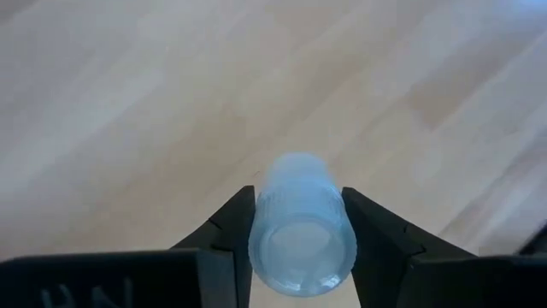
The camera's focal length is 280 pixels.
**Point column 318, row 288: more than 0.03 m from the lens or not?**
Yes

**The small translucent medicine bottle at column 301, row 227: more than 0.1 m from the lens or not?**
No

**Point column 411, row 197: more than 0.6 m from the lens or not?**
No

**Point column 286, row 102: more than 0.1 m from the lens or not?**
Yes

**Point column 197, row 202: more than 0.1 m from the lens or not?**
Yes

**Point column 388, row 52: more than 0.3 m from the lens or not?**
No

